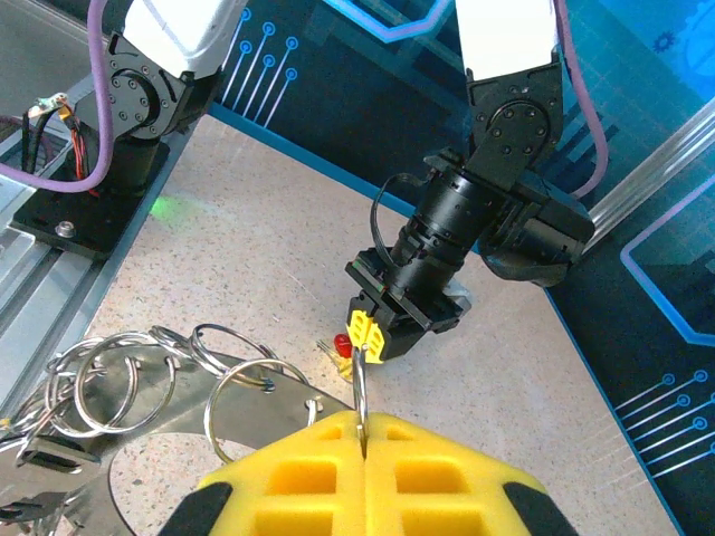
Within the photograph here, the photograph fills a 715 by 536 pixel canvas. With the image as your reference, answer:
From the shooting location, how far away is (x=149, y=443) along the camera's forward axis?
27.9 cm

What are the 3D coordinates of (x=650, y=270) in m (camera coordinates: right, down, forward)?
(0.505, -0.003, 0.751)

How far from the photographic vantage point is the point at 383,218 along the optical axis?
0.699m

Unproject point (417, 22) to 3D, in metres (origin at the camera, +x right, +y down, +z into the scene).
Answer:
(0.084, -0.363, 0.630)

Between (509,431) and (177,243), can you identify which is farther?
(509,431)

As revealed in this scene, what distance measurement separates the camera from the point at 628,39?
2.176 feet

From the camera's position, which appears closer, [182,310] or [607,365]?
[182,310]

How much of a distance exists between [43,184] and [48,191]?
2.6 centimetres

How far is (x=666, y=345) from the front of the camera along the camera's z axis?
0.683 m

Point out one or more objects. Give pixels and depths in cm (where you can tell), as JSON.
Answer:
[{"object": "red key", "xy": [343, 344], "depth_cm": 42.7}, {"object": "keyring", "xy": [168, 389]}]

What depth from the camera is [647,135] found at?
765 mm

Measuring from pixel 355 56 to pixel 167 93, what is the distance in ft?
1.337

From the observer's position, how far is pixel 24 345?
277 millimetres

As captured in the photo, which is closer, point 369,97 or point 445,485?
point 445,485

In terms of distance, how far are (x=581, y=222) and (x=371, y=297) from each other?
17.4 cm

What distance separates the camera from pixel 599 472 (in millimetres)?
540

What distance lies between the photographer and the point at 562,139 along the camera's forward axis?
2.504 feet

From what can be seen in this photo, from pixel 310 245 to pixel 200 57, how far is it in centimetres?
25.4
